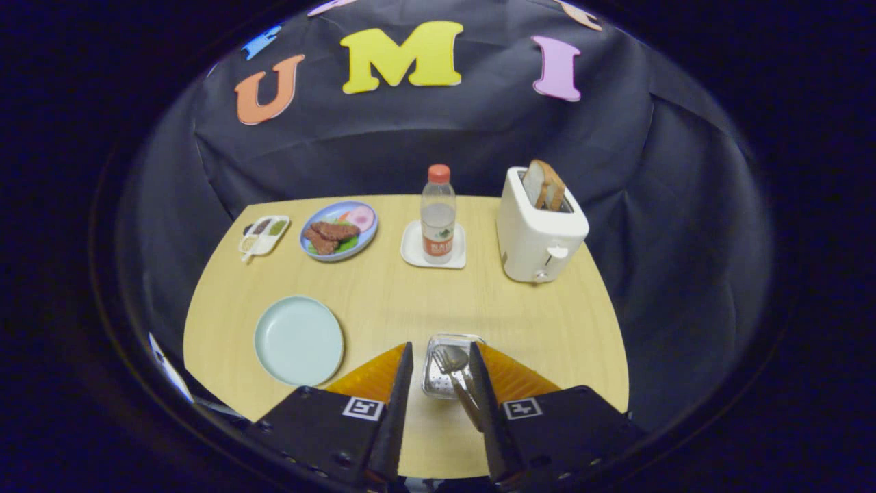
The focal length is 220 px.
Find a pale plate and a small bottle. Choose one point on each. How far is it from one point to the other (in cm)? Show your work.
Pale plate: pixel (412, 238), depth: about 50.9 cm
Small bottle: pixel (439, 196), depth: about 31.9 cm
Offset in the image plane: about 9.0 cm
Depth offset = 50.9 - 31.9 = 19.0 cm
Total distance = sqrt(offset in the image plane^2 + depth offset^2) = sqrt(9.0^2 + 19.0^2) = 21.0 cm
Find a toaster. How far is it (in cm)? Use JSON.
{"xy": [543, 233], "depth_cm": 31.2}
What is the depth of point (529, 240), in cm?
33.5
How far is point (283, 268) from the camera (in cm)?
44.0
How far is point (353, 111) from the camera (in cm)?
48.2
